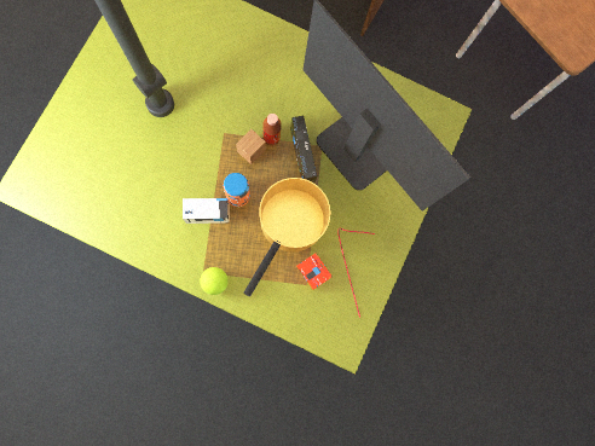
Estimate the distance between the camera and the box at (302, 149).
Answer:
Roughly 1.49 m
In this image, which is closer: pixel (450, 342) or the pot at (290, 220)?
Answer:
The pot at (290, 220)
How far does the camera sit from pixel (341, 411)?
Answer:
Roughly 2.06 m
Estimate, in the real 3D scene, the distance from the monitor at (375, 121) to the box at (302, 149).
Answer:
Roughly 0.25 m
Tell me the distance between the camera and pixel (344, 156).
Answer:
Roughly 1.58 m
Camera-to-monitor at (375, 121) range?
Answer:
Roughly 1.32 m
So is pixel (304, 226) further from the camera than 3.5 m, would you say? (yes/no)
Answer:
No
